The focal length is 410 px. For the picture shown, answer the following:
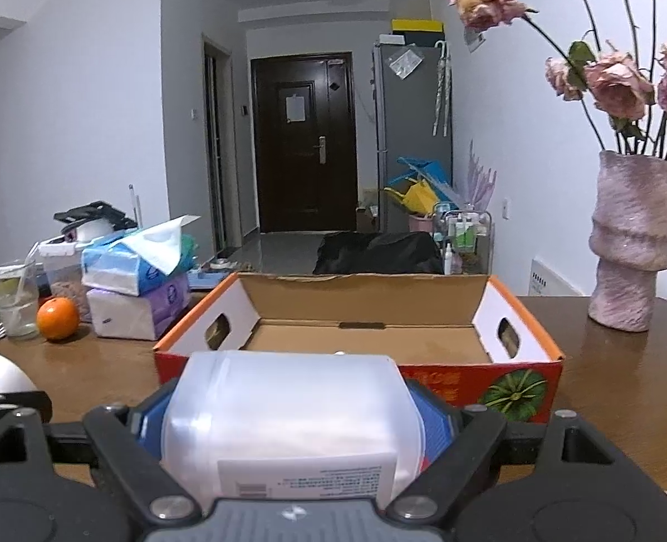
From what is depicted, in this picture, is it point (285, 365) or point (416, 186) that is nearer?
point (285, 365)

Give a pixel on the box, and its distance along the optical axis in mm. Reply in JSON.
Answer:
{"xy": [447, 385], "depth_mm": 287}

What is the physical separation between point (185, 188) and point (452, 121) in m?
2.04

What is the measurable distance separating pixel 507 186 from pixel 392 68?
59.31 inches

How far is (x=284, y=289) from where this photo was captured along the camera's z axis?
517 millimetres

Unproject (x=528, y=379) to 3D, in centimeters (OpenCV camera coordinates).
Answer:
(14.9, 8.0, 28.1)

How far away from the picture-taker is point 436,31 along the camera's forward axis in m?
2.71

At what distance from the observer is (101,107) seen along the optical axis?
2.46 m

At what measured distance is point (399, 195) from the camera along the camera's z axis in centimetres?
272.6

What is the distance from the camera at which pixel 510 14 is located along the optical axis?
340 mm

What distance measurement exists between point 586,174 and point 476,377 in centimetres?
104.7

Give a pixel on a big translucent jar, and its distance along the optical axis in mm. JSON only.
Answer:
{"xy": [288, 404], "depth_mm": 111}

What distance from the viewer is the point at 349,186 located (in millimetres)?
4695

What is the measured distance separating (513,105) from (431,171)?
3.205ft

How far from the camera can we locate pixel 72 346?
0.46 metres

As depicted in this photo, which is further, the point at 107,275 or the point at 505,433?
the point at 107,275

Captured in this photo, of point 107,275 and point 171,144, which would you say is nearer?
point 107,275

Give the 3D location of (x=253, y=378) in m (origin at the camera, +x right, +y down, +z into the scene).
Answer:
(-0.024, 0.032, 0.121)

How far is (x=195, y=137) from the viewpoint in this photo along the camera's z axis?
311.0 cm
